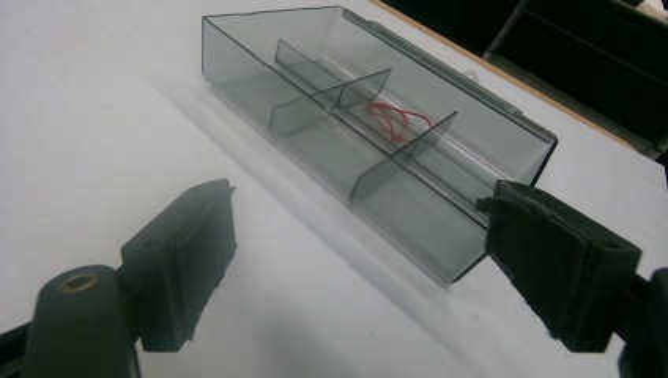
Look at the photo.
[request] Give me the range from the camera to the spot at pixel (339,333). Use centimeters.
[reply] Approx. 13.3 cm
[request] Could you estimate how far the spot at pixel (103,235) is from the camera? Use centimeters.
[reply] Approx. 13.0 cm
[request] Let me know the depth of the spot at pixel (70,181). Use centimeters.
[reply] Approx. 14.1 cm
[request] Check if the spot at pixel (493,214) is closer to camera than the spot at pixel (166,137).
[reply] Yes
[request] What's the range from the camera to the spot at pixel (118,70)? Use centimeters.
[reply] Approx. 19.9 cm
